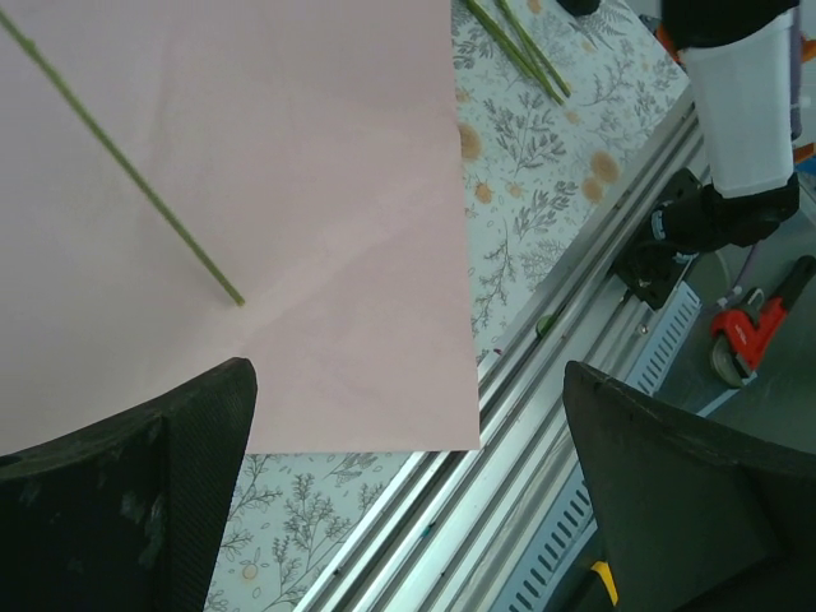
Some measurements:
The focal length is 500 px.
**Question:** The paper at 290,124 is fixed in place; which horizontal direction should the green stem at 27,45 be shifted to reach it?
**Answer:** right

**Question:** If the camera-carrying gripper advances 0.16 m, do the fingertips stop short of the point even with the paper at 290,124?
**Answer:** Yes

**Question:** Does pushing the gripper 0.4 m ahead make its fingertips overshoot the green stem at 27,45?
**Answer:** Yes

